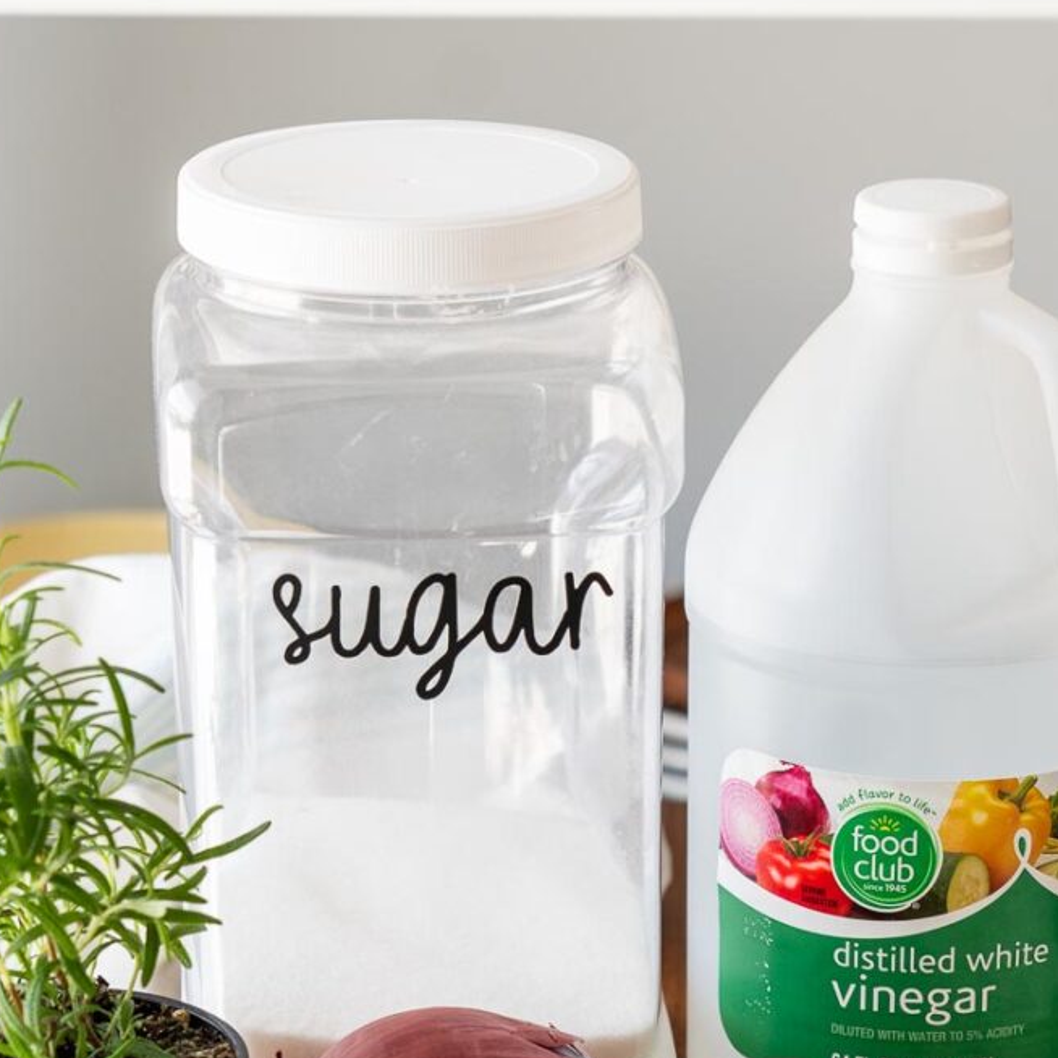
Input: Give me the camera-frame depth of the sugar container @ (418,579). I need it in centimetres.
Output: 97.3
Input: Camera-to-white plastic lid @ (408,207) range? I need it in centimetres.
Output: 94.2
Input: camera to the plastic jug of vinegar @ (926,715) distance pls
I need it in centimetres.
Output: 98.5
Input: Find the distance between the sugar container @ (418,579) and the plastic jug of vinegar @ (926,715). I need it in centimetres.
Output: 12.8
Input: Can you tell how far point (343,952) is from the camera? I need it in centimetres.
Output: 100.0
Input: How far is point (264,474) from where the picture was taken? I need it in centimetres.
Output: 98.5
